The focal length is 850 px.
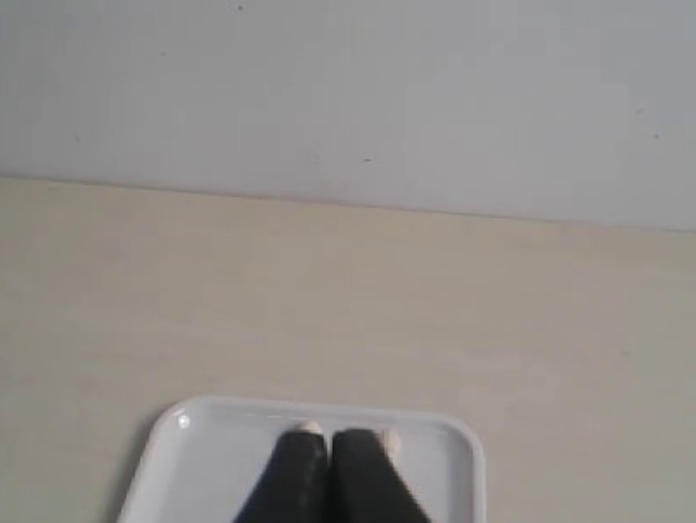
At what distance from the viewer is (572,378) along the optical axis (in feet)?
1.77

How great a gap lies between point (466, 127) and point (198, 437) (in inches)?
11.68

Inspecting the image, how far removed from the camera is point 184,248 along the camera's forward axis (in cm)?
65.8

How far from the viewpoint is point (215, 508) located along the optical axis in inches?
18.44

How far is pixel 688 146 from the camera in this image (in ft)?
2.00

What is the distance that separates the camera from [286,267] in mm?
636

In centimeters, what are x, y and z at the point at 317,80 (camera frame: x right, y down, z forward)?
(-2.2, -13.4, 62.8)

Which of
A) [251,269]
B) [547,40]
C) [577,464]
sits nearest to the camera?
[577,464]

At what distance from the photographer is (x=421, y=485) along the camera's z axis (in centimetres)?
47.3

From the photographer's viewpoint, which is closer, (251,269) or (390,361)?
(390,361)

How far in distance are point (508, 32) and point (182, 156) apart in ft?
0.92

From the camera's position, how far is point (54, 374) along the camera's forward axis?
55.3 cm

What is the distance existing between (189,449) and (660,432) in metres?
0.27

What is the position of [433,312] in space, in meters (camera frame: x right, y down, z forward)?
(0.059, 0.035, 0.591)

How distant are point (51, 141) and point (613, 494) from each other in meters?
0.52

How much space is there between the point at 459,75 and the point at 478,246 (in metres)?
0.13

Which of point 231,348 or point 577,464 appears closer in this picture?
point 577,464

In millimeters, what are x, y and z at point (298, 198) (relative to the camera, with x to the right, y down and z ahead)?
(-41, -52, 705)

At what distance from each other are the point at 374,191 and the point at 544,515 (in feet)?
1.01

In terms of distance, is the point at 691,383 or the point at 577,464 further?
the point at 691,383

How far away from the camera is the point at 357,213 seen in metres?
0.69

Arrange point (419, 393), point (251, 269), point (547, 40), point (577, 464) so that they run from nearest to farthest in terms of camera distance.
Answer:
point (577, 464) < point (419, 393) < point (547, 40) < point (251, 269)

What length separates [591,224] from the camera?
2.189 feet
